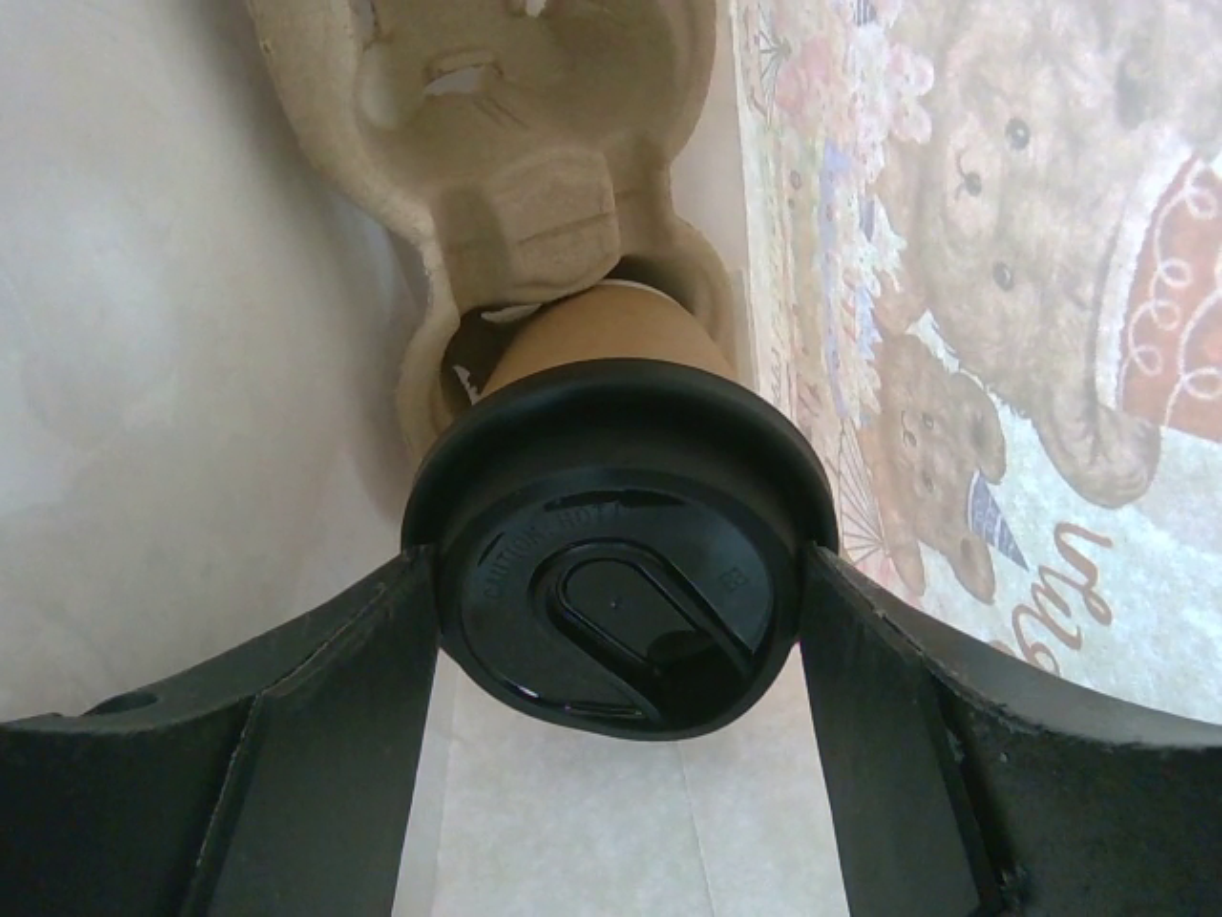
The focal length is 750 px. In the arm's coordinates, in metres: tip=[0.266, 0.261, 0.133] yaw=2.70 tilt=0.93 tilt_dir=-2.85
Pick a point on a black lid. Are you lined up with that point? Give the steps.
Black lid: at (617, 511)
Spot straight below the gripper: (619, 560)
Error right in the image ≈ -0.011 m
Error up in the image ≈ 0.016 m
Image right, in the arm's axes = (cos(yaw), sin(yaw)) = (cos(2.70), sin(2.70)) = (-0.904, 0.427)
Image up, in the arm's axes = (-sin(yaw), cos(yaw)) = (-0.427, -0.904)
Move = error right · image right + error up · image up = -0.011 · (-0.904, 0.427) + 0.016 · (-0.427, -0.904) = (0.003, -0.019) m
New position = tip + move = (0.266, 0.261) + (0.003, -0.019) = (0.269, 0.242) m
Length of the move = √(0.003² + (-0.019)²) = 0.019 m
Lined up (within 0.02 m)? 0.019 < 0.02, so yes
